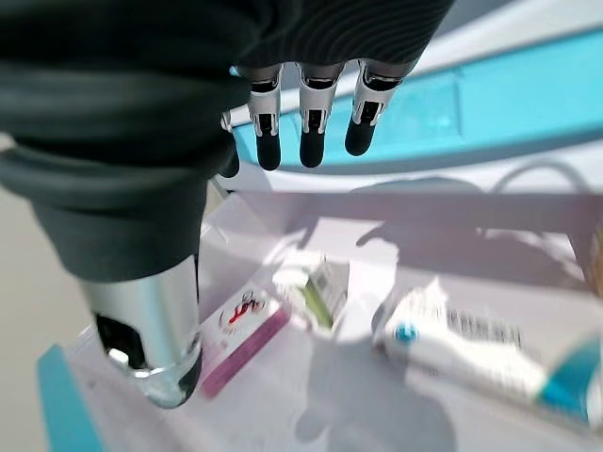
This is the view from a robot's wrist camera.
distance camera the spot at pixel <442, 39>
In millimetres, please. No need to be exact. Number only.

166

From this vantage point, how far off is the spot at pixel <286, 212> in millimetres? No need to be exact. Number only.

434

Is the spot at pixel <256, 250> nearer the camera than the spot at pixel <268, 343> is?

No

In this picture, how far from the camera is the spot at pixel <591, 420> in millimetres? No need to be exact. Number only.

167

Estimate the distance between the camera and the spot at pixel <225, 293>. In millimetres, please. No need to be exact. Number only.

375

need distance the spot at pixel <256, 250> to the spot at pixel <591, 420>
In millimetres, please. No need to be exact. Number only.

339

